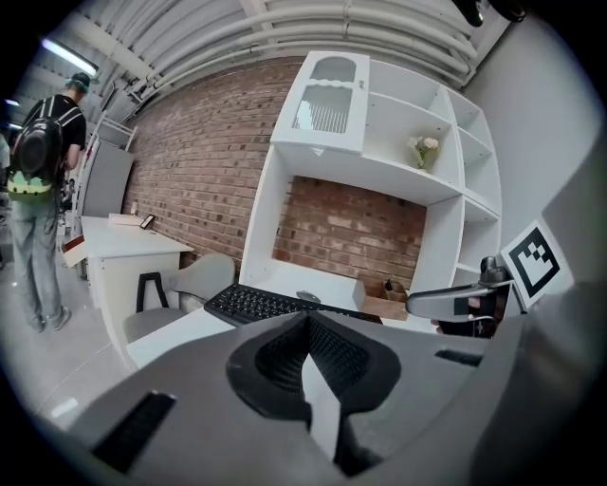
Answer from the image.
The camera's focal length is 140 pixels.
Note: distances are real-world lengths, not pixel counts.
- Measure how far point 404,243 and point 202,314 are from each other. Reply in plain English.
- About 86.6 centimetres, straight-line.
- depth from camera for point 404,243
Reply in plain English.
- Maybe 66.2 centimetres.
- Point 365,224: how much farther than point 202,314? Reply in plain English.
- Around 42.5 centimetres, I think.
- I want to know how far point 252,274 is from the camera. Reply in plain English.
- The depth is 51.5 centimetres.
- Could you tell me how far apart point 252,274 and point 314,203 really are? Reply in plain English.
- Close to 45.4 centimetres.
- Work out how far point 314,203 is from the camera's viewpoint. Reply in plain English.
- It's roughly 72.2 centimetres from the lens.
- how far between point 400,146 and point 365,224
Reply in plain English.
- About 45.2 centimetres, straight-line.
